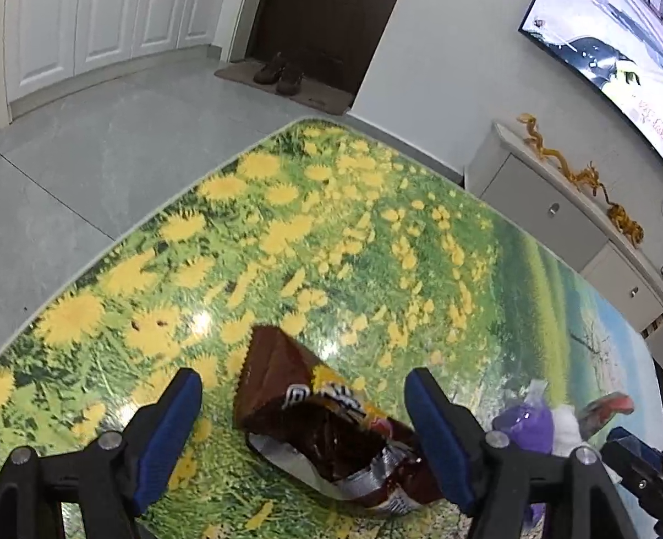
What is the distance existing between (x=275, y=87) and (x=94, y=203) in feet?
4.258

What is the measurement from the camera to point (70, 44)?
885 millimetres

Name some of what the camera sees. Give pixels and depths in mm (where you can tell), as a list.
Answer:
- low white sideboard (584,241): 1098 mm
- purple paper (524,417): 132 mm
- torn brown snack wrapper (309,423): 109 mm
- grey tiled floor (6,197)
- flower-print table (254,219): 204 mm
- wall TV (650,54)

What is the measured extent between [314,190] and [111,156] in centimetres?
101.6

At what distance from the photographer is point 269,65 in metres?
1.645

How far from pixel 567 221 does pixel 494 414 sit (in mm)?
1276

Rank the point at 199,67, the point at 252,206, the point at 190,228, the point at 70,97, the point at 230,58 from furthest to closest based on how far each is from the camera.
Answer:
the point at 230,58 → the point at 199,67 → the point at 70,97 → the point at 252,206 → the point at 190,228

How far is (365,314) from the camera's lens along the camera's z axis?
184 millimetres

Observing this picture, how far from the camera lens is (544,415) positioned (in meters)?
0.132

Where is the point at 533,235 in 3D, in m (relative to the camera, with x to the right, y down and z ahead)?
(0.819, -0.140, 1.189)

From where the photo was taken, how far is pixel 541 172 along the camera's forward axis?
3.388 feet

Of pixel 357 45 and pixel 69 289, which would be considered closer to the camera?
pixel 69 289

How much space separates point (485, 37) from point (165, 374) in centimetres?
151.5

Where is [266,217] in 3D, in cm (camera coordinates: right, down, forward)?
(-4.1, -3.3, 20.9)

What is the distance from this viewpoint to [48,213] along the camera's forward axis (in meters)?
0.673

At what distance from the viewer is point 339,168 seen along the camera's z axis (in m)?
0.283

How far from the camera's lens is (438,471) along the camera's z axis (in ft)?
0.256

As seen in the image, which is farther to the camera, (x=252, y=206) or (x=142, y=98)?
(x=142, y=98)
